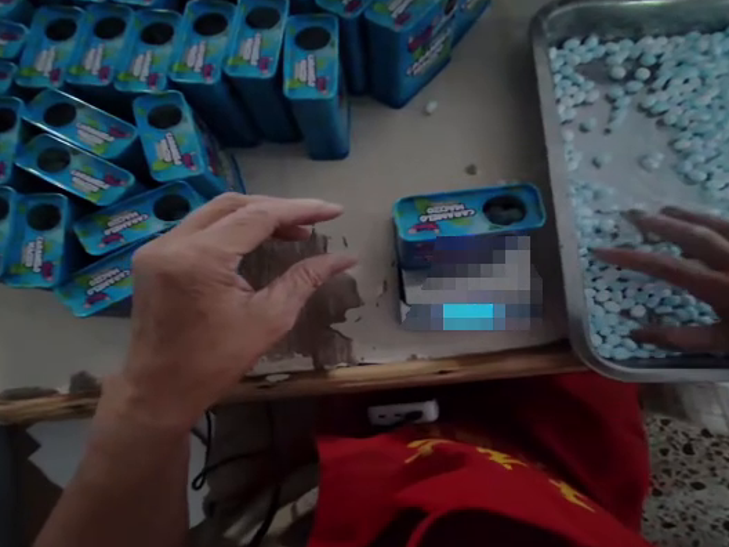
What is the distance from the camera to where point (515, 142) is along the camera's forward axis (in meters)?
0.387

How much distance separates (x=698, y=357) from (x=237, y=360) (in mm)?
319

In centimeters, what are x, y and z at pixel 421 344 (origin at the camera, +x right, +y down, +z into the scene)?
(4.4, 7.4, 34.0)

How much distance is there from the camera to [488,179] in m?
0.377

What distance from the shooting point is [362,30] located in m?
0.325

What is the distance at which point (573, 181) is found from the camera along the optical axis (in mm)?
359

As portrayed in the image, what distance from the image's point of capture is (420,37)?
32.6cm

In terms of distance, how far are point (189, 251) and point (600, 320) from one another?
29.2 cm

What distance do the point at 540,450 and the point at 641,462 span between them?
0.343 feet

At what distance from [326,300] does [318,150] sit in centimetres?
16.4

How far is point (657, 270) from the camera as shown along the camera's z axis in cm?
28.9

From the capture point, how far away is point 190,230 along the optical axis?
187 mm

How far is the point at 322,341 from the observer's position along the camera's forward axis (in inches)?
13.66

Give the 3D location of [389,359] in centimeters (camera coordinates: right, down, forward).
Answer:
(1.9, 9.0, 33.9)

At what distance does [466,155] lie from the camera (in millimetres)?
379

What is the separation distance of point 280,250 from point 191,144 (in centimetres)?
12.2

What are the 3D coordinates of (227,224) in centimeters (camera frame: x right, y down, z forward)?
(-5.7, -2.6, 18.7)
